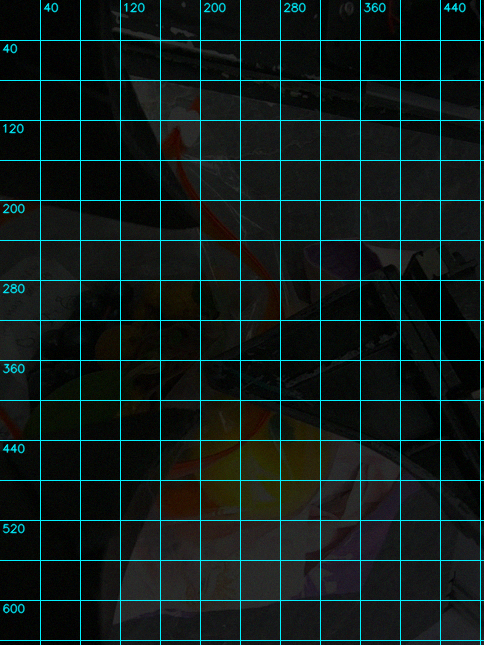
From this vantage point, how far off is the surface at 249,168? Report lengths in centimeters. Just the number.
29.3
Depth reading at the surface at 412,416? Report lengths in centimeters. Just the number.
13.7
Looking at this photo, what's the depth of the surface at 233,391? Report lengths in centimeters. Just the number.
15.9
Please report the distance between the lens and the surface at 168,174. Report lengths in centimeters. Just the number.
10.9
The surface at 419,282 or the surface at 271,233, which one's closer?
surface at 419,282
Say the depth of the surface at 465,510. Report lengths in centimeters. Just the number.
11.9
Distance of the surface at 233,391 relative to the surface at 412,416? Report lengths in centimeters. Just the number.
6.7
